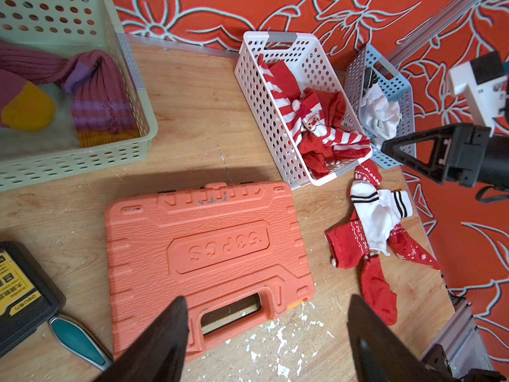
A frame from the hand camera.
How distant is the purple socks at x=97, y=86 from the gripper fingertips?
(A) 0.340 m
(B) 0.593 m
A
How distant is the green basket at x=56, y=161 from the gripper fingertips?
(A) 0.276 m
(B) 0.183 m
A
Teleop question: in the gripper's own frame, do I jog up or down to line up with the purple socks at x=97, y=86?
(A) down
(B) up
B
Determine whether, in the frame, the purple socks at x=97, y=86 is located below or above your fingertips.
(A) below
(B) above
B
